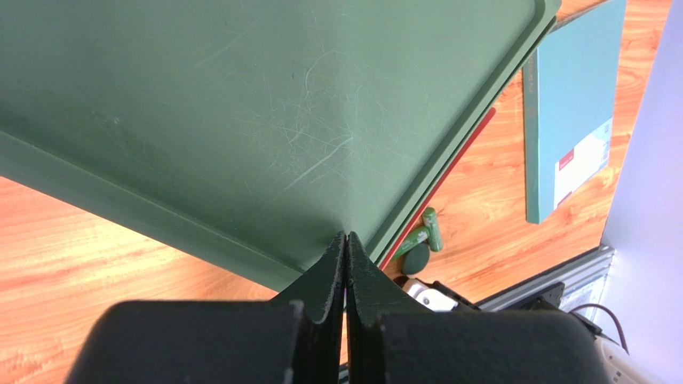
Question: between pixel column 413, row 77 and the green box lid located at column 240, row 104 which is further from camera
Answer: That would be pixel column 413, row 77.

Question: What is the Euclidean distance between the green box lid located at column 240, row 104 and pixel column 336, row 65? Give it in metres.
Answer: Around 0.038 m, point to point.

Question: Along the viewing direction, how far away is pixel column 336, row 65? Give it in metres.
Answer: Close to 0.127 m.

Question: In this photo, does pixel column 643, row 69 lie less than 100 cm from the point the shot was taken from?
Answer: Yep.

